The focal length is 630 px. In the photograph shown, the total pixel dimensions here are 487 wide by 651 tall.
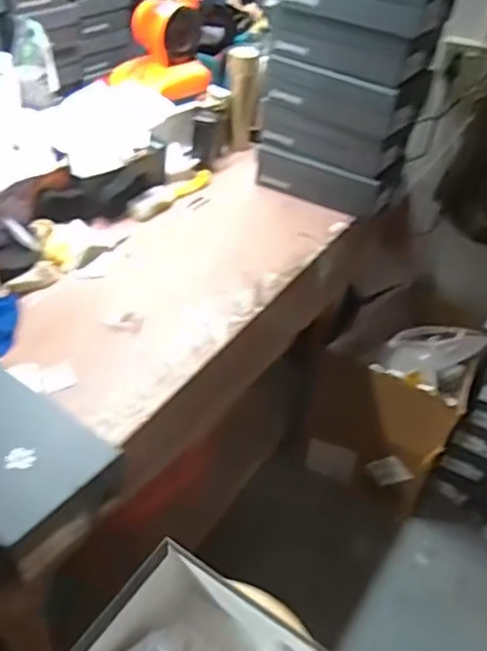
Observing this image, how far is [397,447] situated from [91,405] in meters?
0.93

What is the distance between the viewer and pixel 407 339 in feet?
5.18

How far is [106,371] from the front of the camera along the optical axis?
40.09 inches

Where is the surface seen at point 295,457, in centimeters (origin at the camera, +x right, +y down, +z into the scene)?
(14.1, 36.0, 171.6)

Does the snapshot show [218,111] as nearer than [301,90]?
No

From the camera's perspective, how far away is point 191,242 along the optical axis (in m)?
1.36

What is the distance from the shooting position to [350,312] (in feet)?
5.53

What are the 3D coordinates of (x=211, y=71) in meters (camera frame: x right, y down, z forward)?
(-0.083, -0.643, 1.649)

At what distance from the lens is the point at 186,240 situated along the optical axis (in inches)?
53.66

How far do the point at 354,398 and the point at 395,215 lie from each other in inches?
18.88

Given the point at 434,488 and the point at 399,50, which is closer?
the point at 399,50

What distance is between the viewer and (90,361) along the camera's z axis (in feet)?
3.37

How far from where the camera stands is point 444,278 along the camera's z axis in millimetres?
1633

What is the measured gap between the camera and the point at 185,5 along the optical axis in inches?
59.52

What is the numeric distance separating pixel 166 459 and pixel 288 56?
851 mm

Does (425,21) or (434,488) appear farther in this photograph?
(434,488)

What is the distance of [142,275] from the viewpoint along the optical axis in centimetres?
117.7

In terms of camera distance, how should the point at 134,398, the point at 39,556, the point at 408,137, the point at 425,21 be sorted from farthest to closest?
the point at 408,137
the point at 425,21
the point at 134,398
the point at 39,556

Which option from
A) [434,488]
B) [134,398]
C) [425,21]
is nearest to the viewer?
[134,398]

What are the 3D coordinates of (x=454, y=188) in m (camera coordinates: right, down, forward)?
(0.495, -0.321, 1.549)

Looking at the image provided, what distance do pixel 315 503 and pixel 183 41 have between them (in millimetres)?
1207

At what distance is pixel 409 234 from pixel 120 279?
0.81 m

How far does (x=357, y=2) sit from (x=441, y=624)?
4.312 ft
